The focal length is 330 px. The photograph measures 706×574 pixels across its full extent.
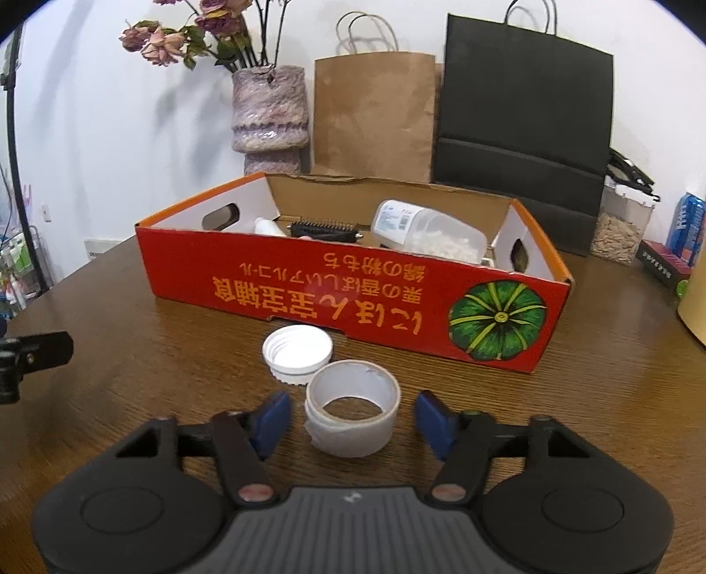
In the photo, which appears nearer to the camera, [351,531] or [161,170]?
[351,531]

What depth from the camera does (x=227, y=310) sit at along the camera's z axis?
0.243m

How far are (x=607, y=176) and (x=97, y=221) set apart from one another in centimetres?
133.8

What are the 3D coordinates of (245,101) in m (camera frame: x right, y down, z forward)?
(-0.171, -0.339, 0.410)

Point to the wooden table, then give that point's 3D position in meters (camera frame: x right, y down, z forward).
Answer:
(177, 375), at (-0.114, 0.037, 0.188)

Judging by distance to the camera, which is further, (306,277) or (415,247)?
(415,247)

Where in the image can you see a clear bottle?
(424, 230)

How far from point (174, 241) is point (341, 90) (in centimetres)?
39.4

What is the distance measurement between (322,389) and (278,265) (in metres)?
0.090

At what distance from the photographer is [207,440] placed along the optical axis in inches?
3.29

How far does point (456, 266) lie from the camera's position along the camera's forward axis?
169mm

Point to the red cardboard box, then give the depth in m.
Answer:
[353,292], 0.199 m

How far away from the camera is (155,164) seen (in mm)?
656

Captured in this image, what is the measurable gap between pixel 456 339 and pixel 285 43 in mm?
608

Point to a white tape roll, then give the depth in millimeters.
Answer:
(353, 435), 126 millimeters

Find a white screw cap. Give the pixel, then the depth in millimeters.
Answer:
[297, 351], 188 millimeters

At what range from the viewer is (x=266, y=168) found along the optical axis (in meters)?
0.485

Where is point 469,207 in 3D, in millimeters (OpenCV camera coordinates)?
(136, -132, 354)

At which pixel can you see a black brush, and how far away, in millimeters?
(324, 231), 351 millimeters

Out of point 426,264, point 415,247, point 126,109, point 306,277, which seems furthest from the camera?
point 126,109

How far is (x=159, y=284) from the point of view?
253mm

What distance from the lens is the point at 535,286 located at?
161 millimetres

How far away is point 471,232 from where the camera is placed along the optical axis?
231 mm
